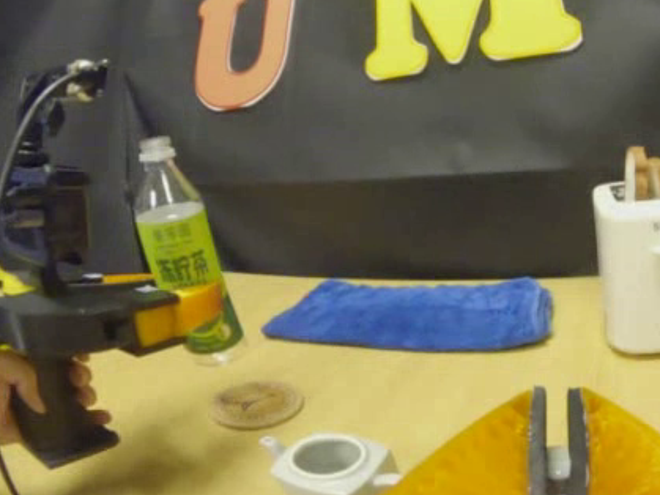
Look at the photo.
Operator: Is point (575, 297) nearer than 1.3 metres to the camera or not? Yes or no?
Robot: yes
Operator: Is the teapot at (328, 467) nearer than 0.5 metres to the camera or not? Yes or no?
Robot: yes
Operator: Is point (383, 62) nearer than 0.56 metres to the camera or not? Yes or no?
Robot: no
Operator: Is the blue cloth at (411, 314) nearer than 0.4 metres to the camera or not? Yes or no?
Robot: no
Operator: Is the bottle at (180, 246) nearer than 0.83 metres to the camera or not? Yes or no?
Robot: yes
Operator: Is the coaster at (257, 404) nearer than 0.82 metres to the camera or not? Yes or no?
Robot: yes
